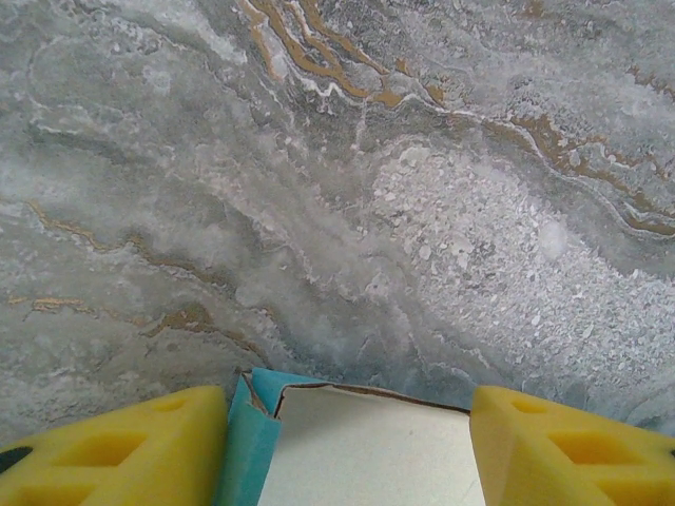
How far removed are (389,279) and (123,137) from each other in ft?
0.247

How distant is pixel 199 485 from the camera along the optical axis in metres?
0.078

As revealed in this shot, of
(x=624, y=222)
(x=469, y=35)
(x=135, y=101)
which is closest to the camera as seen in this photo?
(x=135, y=101)

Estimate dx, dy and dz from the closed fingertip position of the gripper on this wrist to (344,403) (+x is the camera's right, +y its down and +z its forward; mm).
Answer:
(-1, 3, 13)

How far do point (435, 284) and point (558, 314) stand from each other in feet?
0.157

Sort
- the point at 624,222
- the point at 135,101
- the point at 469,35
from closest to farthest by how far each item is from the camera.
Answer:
1. the point at 135,101
2. the point at 469,35
3. the point at 624,222

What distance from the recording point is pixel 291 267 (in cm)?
10.7

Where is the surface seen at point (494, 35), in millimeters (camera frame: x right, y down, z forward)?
(47, -68, 128)

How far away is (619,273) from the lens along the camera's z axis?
144mm

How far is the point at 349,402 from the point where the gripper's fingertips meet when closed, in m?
0.013

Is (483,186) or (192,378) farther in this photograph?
(483,186)

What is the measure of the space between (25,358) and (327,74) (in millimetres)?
98

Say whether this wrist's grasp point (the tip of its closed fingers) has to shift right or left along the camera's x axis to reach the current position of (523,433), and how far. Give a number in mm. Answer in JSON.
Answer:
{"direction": "right", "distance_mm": 28}

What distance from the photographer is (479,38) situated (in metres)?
0.126

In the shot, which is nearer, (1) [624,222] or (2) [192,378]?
(2) [192,378]

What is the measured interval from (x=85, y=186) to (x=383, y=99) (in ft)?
0.256

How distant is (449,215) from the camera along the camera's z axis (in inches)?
4.81

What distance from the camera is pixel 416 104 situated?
0.119 metres

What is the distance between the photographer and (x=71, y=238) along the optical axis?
0.300 feet

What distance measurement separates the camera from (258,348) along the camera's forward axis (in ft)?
0.343

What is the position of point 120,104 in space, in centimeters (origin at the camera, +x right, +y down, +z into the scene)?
(-5.1, -3.4, 9.5)

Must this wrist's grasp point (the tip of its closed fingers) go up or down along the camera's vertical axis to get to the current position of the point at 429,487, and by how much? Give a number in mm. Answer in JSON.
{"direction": "down", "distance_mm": 31}

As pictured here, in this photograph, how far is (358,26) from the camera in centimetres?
11.3

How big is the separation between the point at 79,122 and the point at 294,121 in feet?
0.162

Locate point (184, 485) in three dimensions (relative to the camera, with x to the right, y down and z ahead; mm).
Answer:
(-28, 40, 71)

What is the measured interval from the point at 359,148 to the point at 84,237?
71 millimetres

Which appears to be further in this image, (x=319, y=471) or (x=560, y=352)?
(x=560, y=352)
